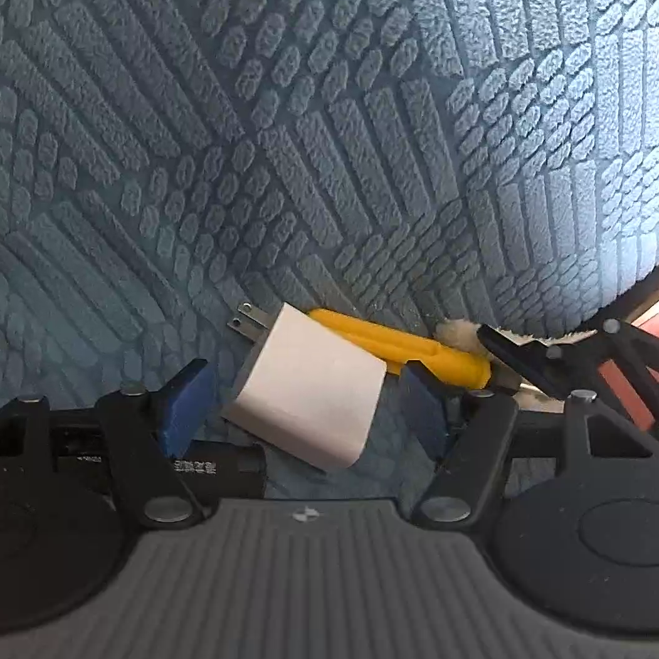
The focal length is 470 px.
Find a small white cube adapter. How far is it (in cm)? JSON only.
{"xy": [307, 388], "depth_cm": 17.5}
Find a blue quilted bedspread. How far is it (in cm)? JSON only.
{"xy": [404, 96], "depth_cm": 14.7}
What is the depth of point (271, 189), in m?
0.168
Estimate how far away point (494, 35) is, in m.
0.128
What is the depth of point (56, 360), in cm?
15.5
